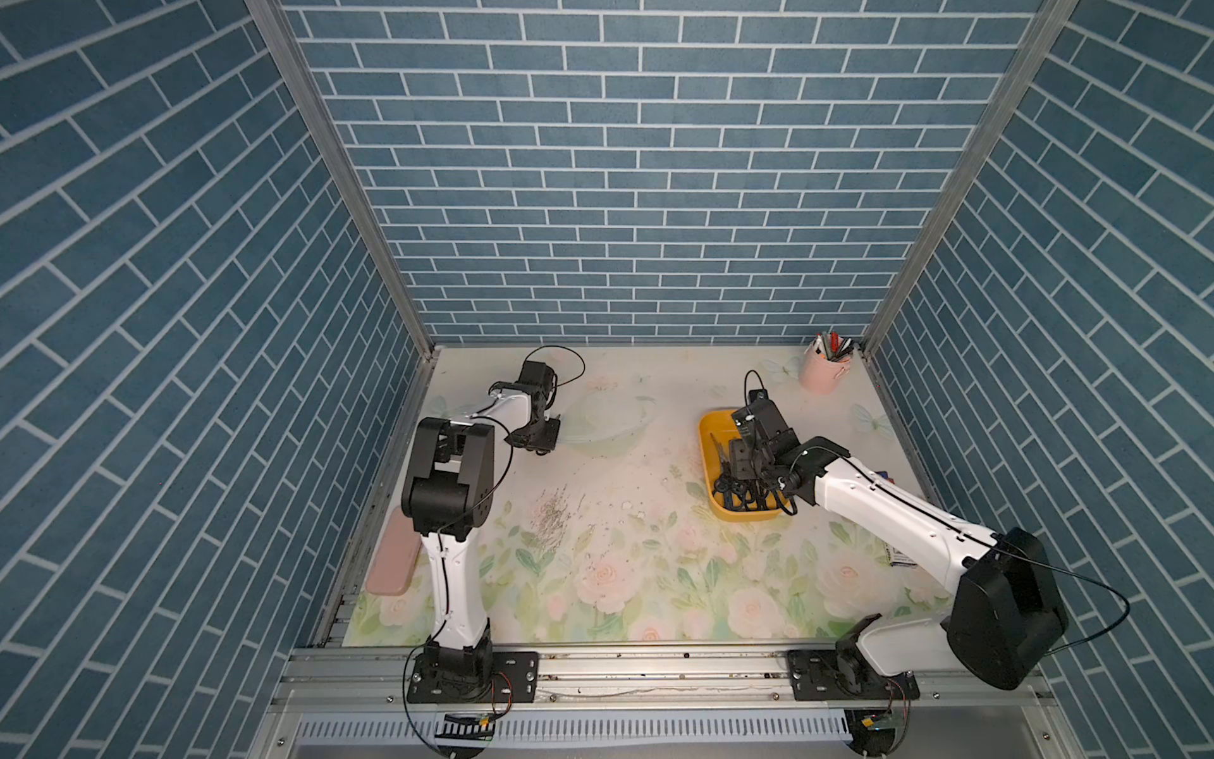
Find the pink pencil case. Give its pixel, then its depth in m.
(385, 575), 0.868 m
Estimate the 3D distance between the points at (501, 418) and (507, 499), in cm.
34.5
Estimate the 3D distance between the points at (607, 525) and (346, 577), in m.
0.516
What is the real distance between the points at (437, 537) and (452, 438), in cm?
12.1
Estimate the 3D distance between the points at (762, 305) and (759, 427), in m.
0.596
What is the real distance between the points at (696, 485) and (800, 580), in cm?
26.0
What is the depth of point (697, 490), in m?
0.977
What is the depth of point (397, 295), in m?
1.120
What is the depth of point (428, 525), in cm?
57.5
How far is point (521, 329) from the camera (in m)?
1.239
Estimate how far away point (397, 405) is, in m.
1.144
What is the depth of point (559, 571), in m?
0.866
